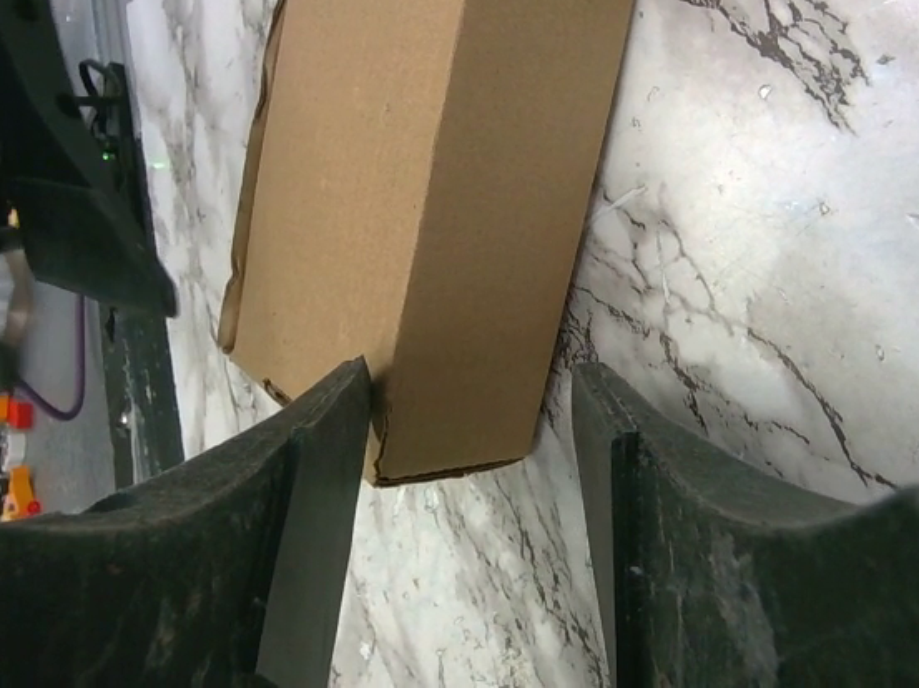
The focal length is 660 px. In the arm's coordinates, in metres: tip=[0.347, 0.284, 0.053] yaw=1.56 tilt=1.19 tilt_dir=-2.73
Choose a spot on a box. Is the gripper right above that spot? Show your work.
Box: pixel (452, 24)
Going straight down, the gripper lands at: (576, 372)
Gap right in the image ≈ 0.012 m (measured parallel to the ground, though from here the point appears left of the landing spot)
Gap up in the image ≈ 0.073 m
Image right, in the arm's axes = (cos(yaw), sin(yaw)) = (cos(1.56), sin(1.56)) = (0.011, 1.000)
Image up, in the arm's axes = (-sin(yaw), cos(yaw)) = (-1.000, 0.011)
Move = gap right × image right + gap up × image up = 0.012 × (0.011, 1.000) + 0.073 × (-1.000, 0.011) = (-0.073, 0.013) m
Goal = tip + move = (0.347, 0.284) + (-0.073, 0.013) = (0.274, 0.297) m
Distance to move = √((-0.073)² + 0.013²) = 0.074 m
Lined up (within 0.02 m)? 0.074 ≥ 0.02, so no
